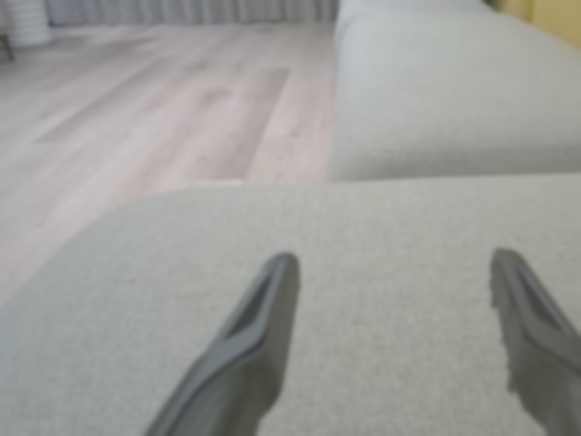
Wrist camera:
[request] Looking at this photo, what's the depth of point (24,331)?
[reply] 350 millimetres
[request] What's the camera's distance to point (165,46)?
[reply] 3004 millimetres
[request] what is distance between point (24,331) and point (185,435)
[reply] 325 millimetres
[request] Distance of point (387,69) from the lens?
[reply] 870 millimetres
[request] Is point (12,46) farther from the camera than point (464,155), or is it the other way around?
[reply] Point (12,46)
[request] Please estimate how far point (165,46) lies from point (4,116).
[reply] 1190 millimetres
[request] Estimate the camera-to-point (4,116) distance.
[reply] 2038 millimetres
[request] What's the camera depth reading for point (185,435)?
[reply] 67 millimetres
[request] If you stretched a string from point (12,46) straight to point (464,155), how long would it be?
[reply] 3236 millimetres
